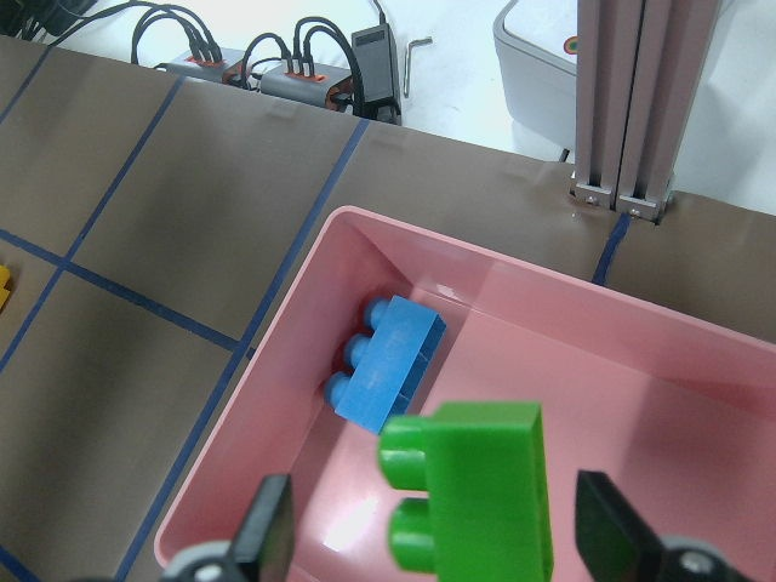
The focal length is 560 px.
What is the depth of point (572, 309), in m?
0.337
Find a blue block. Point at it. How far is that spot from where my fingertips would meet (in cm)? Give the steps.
Where the fingertips would meet: at (431, 494), depth ≈ 16.0 cm
Blue block: at (389, 360), depth ≈ 39.5 cm
Ahead = object depth − fingertip depth = 39.5 − 16.0 = 23.5 cm
Right of the fingertips ≈ -1.2 cm
Down from the fingertips ≈ -0.9 cm
Straight-line distance = √(ahead² + right² + down²) = √(23.5² + (-1.2)² + (-0.9)²) = 23.5 cm
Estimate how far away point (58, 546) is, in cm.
46.0
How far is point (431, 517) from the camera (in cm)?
15.7
